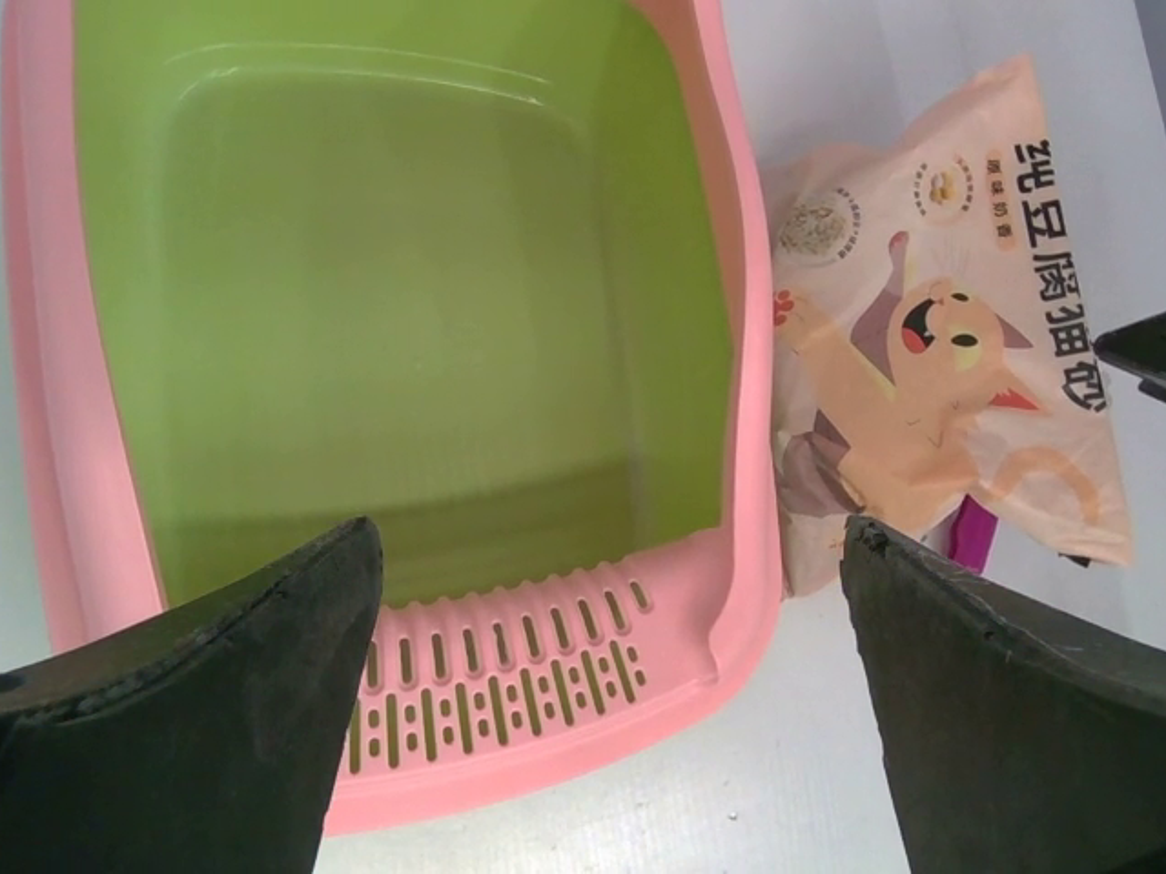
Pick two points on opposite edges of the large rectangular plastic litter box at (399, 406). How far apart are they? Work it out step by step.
Real size: about 26.1 cm
Edge pixels: (23, 421), (767, 392)
Size in pixels = sqrt((767 - 23)^2 + (421 - 392)^2) = 745 px
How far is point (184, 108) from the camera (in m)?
0.373
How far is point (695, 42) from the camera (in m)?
0.319
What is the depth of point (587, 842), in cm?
39.2
